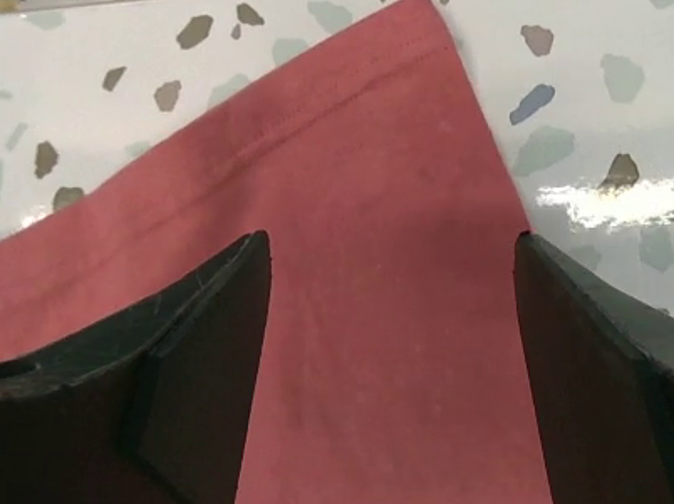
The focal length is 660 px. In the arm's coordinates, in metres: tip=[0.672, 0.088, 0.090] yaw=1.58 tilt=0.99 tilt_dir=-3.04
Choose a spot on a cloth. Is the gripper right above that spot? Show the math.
Cloth: pixel (391, 452)
Where the gripper would land: (416, 247)
Error right in the picture ≈ -0.009 m
Error up in the picture ≈ -0.064 m
Picture right, in the arm's axes = (cos(yaw), sin(yaw)) = (cos(1.58), sin(1.58)) = (-0.009, 1.000)
Picture up, in the arm's axes = (-sin(yaw), cos(yaw)) = (-1.000, -0.009)
Move = error right × picture right + error up × picture up = -0.009 × (-0.009, 1.000) + (-0.064) × (-1.000, -0.009) = (0.064, -0.008) m
New position = tip + move = (0.672, 0.088) + (0.064, -0.008) = (0.736, 0.080) m
Distance to move = √(0.064² + (-0.008)²) = 0.064 m
Lined up (within 0.02 m)? 0.064 ≥ 0.02, so no
